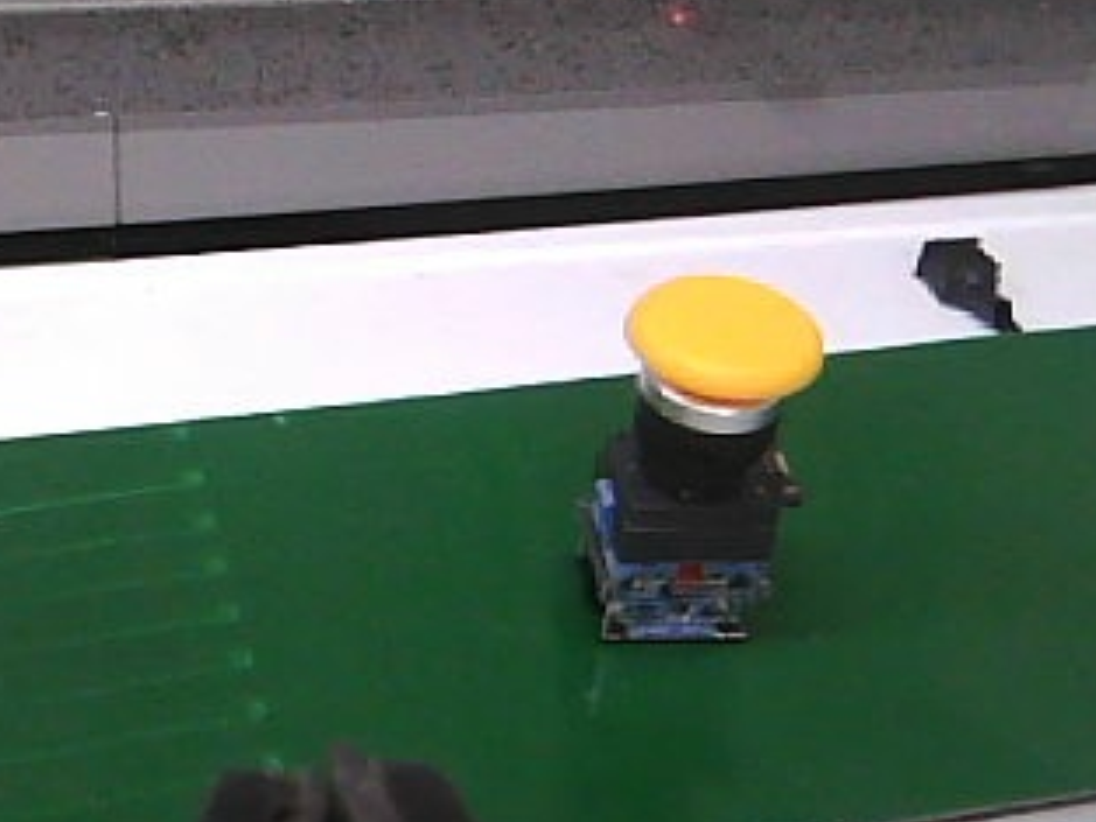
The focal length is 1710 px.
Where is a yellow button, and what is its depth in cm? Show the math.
Pixel: (719, 337)
Opposite edges: (628, 341), (821, 341)
Span in pixels = 821 - 628 = 193 px
Actual span ≈ 3.6 cm
Distance from the camera = focal length × actual span / span in pixels = 1710 × 3.6 / 193 = 31.9 cm
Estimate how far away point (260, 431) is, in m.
0.422
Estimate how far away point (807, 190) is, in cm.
66.0
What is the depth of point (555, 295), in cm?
59.3
